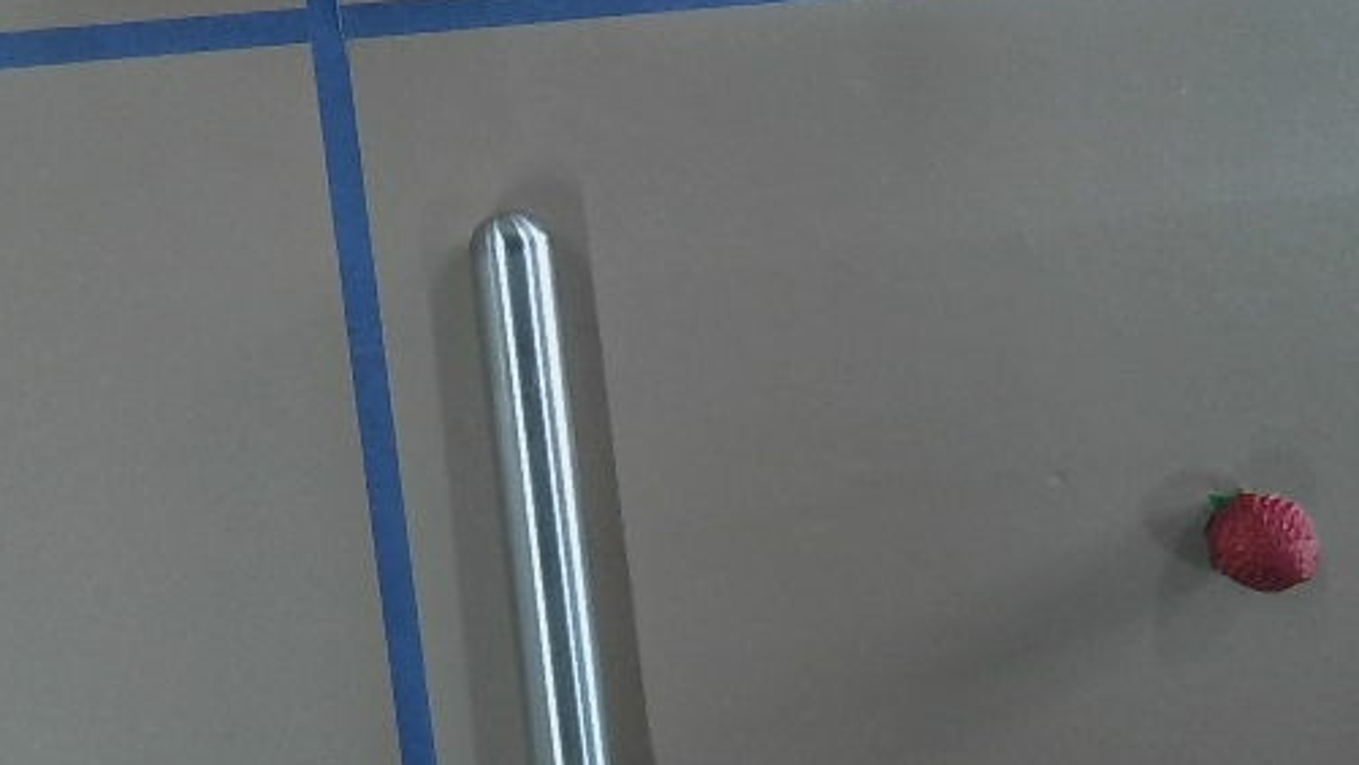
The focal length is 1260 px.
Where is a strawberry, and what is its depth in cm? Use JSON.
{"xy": [1262, 538], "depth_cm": 37.7}
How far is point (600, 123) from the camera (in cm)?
36.9
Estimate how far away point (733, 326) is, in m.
0.377
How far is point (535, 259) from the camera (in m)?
0.357
